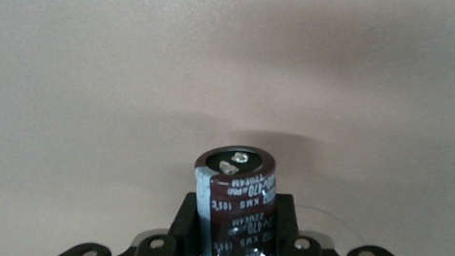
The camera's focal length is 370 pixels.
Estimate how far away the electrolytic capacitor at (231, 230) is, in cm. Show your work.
Real span ≈ 2.6 cm
Opposite edges: (201, 231), (275, 229)
Span in the image = √((275 - 201)² + (231 - 229)²) = 74 px
Distance = focal length · real span / span in the image = 370 · 2.6 / 74 = 13.0 cm
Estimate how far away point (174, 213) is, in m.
0.194
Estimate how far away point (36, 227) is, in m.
0.204
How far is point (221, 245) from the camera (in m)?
0.130
